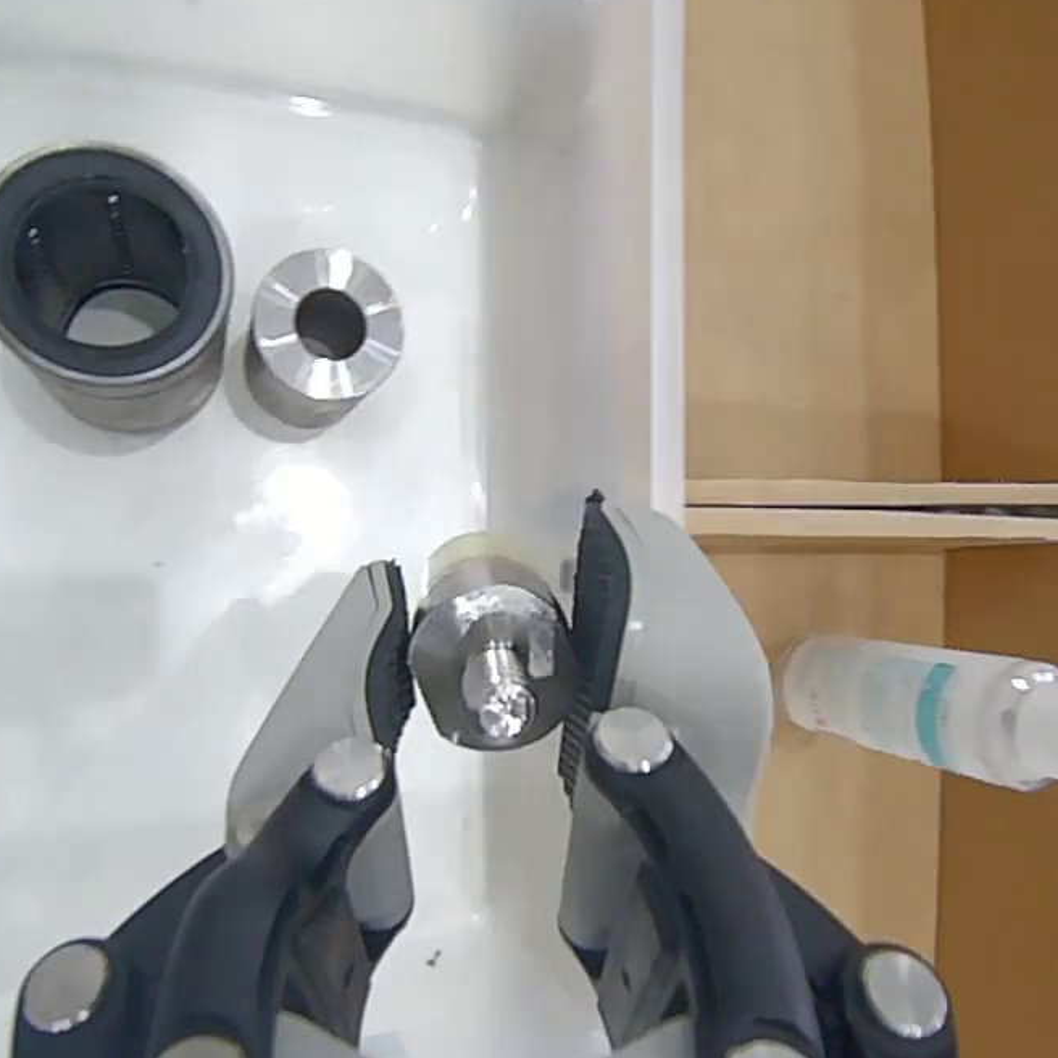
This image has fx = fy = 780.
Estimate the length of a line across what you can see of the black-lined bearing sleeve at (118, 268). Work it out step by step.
Real span ≈ 5.1 cm
Edges: (29, 366), (191, 190)
Span in pixels = √((191 − 29)² + (366 − 190)²) = 239 px
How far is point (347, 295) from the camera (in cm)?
19.7
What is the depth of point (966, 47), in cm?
32.0
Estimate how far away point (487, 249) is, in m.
0.262
